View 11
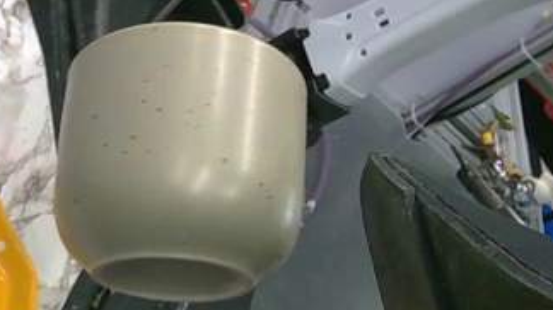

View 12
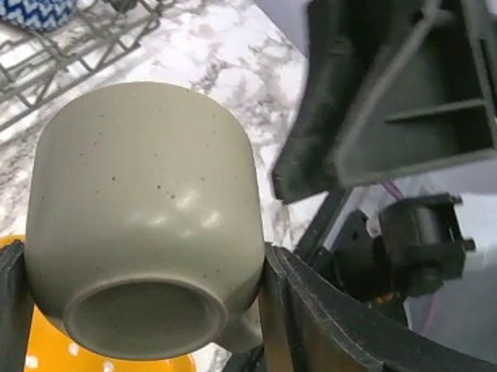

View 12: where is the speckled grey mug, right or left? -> Left.
